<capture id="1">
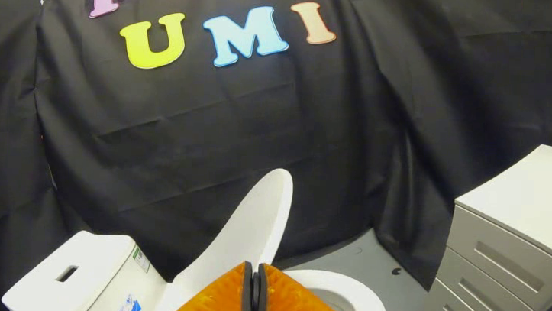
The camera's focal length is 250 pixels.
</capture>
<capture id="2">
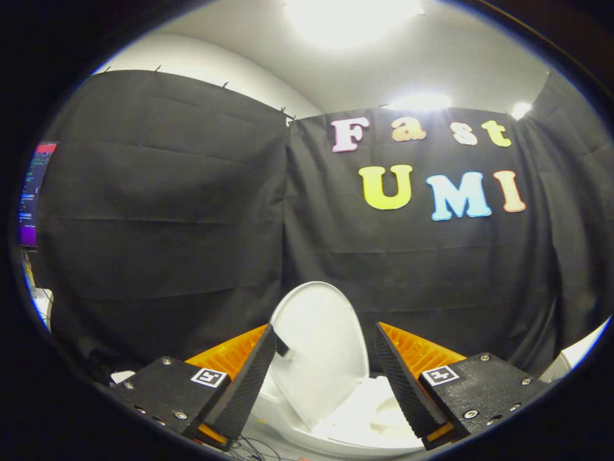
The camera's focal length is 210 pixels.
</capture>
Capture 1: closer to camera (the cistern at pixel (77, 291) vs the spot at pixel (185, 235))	The cistern at pixel (77, 291).
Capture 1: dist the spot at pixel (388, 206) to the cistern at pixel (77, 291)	1235 mm.
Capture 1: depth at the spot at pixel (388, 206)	1118 mm.
